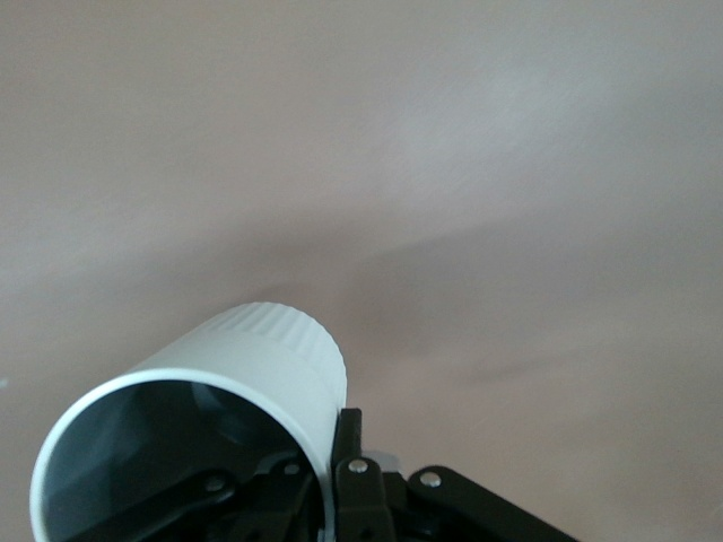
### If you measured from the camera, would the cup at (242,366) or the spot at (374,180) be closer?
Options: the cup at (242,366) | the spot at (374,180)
the cup at (242,366)

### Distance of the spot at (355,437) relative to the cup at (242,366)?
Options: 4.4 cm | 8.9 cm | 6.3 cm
4.4 cm

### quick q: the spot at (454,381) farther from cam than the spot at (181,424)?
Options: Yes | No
Yes

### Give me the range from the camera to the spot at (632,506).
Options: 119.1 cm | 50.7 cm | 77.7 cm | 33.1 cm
33.1 cm

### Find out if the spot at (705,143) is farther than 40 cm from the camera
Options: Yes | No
No

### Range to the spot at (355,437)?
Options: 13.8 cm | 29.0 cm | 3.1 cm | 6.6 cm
13.8 cm

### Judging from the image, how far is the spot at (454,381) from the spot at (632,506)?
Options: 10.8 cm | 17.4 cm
17.4 cm

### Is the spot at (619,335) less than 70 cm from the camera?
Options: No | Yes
Yes

